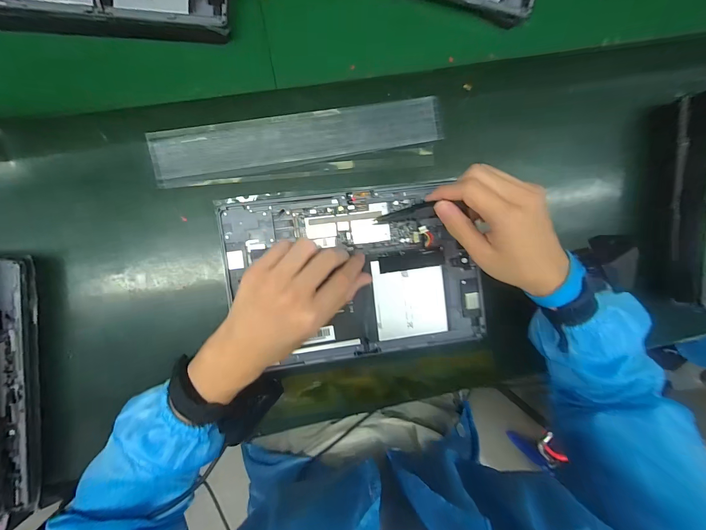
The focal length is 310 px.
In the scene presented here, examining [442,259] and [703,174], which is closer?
[442,259]

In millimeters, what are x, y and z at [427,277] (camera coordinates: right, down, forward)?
(78, 13, 326)

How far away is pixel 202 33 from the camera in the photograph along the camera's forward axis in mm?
337

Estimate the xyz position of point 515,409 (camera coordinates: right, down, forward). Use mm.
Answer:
(553, 491, 1065)

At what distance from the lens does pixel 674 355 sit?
89.0cm

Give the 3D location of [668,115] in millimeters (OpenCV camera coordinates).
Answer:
(399, -189, 396)

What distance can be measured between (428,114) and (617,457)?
42.4cm

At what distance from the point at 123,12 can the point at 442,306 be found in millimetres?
452

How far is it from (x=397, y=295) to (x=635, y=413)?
10.40 inches

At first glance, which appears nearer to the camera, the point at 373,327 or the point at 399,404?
the point at 373,327

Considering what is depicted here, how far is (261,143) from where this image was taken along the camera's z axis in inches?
13.99

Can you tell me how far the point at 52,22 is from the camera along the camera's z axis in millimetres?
320

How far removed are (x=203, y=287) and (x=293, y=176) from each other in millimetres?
164

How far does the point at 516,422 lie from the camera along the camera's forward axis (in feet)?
3.450

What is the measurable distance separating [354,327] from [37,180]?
1.220ft

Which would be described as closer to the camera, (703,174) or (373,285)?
(373,285)

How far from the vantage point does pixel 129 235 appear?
13.67 inches

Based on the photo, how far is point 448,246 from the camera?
0.327 metres

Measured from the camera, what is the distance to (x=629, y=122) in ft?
1.347

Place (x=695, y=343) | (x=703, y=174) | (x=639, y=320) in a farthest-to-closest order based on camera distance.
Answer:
(x=695, y=343), (x=703, y=174), (x=639, y=320)

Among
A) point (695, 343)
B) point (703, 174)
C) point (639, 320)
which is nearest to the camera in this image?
point (639, 320)

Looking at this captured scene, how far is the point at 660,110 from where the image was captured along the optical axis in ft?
1.326

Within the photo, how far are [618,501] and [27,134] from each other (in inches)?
28.80
